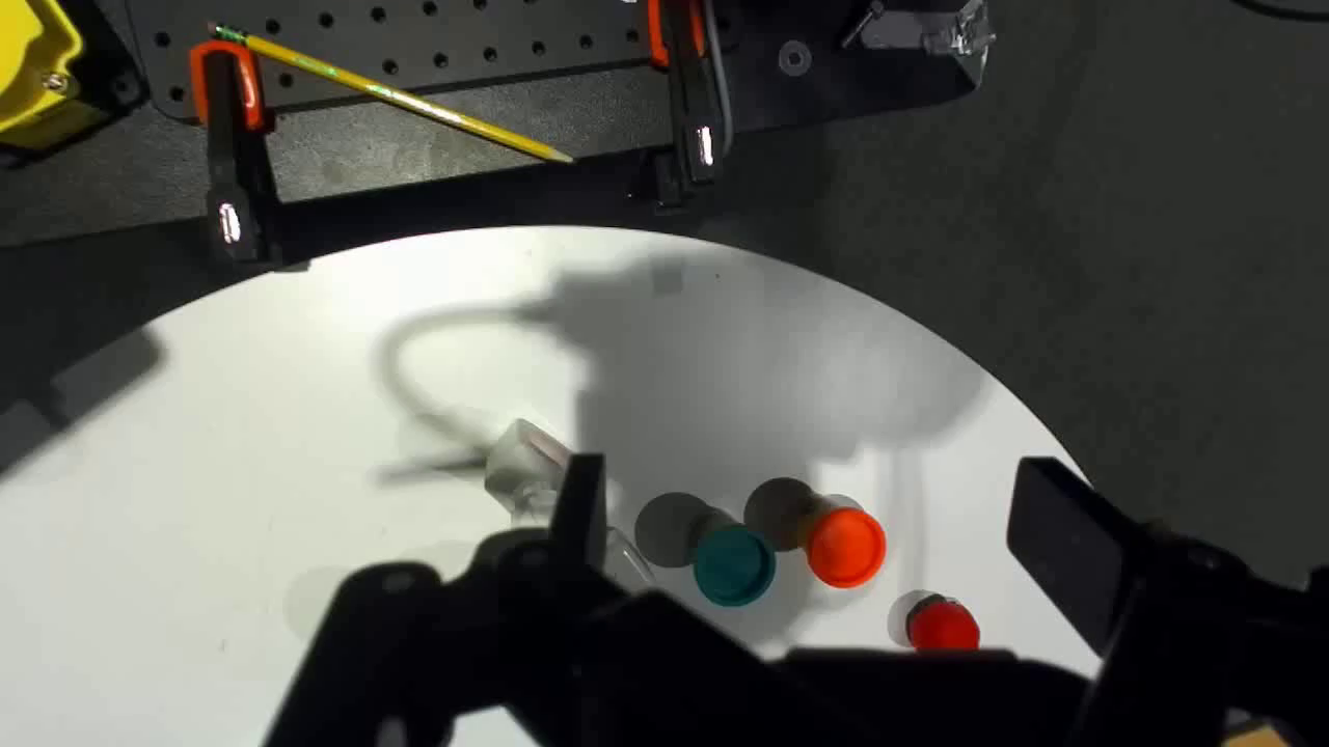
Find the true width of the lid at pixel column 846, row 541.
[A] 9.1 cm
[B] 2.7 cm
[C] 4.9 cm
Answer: [C]
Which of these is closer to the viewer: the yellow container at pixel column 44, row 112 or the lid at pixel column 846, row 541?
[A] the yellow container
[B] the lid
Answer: [A]
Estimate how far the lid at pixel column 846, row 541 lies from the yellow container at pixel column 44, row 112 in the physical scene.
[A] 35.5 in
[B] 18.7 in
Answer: [B]
